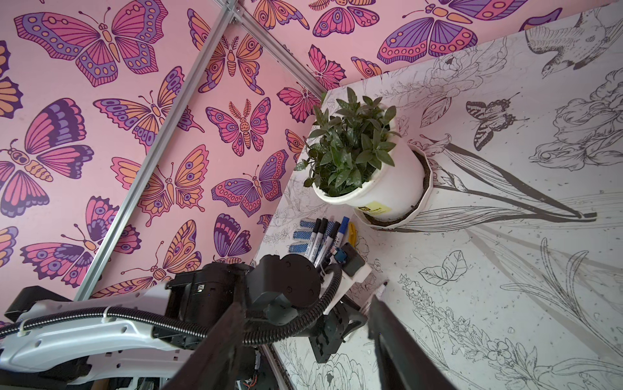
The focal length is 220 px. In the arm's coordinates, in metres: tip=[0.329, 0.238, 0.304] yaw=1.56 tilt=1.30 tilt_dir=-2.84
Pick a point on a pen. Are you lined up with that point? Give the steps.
Pen: at (336, 226)
Spot straight below the gripper: (495, 354)
Offset right in the picture ~ -0.185 m
Offset up in the picture ~ 0.227 m
Picture right, in the arm's axes = (cos(yaw), sin(yaw)) = (cos(1.56), sin(1.56)) = (0.011, 1.000)
Picture up, in the arm's axes = (-sin(yaw), cos(yaw)) = (-1.000, 0.011)
Move = offset right * picture right + offset up * picture up = -0.185 * (0.011, 1.000) + 0.227 * (-1.000, 0.011) = (-0.229, -0.183) m
Goal = tip + move = (0.329, 0.238) + (-0.229, -0.183) = (0.100, 0.055) m
Length of the move = sqrt((-0.229)**2 + (-0.183)**2) = 0.293 m
Lined up (within 0.02 m)? 0.293 >= 0.02, so no
